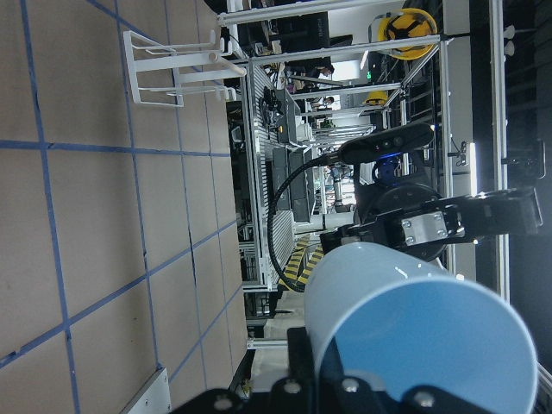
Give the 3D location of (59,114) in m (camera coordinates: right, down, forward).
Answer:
(-0.305, -0.131, 0.555)

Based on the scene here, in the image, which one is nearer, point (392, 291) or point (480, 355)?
point (480, 355)

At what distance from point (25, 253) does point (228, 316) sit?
88.8 centimetres

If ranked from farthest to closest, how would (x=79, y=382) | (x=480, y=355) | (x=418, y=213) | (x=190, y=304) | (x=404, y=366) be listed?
(x=190, y=304) > (x=79, y=382) > (x=418, y=213) > (x=404, y=366) > (x=480, y=355)

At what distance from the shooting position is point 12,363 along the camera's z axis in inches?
17.69

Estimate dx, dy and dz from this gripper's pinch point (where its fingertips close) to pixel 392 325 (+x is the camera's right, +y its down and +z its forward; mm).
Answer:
(46, 2, 44)

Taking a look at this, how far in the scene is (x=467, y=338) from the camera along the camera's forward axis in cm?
16.6

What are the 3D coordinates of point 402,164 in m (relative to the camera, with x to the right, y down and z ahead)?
(0.115, -0.041, 0.372)

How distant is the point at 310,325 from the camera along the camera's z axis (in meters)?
0.156

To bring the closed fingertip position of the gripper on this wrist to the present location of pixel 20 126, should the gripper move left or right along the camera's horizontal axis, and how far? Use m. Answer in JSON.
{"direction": "left", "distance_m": 0.325}

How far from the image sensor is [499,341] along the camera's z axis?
0.150 m

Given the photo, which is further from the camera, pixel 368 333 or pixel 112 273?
pixel 112 273

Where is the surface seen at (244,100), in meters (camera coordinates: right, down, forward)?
(-0.167, -0.533, 1.972)

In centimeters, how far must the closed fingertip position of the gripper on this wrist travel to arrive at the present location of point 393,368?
5.8

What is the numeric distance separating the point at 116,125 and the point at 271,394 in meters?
0.684

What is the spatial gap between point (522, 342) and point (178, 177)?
2.943 feet

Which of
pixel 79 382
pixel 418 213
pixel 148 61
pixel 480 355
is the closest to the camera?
pixel 480 355

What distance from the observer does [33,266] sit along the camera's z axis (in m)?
0.491

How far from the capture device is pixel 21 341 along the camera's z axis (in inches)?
18.32

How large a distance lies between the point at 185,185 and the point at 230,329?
560 mm

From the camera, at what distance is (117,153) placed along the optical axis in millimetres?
699

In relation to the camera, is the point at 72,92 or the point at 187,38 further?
the point at 187,38

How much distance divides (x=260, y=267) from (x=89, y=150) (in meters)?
1.523

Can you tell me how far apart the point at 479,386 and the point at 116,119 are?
0.694 meters

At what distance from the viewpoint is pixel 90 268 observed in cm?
60.1

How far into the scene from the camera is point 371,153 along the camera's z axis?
35.7 centimetres

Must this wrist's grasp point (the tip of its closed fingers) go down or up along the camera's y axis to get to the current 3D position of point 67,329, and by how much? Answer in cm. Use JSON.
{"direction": "down", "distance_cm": 10.8}
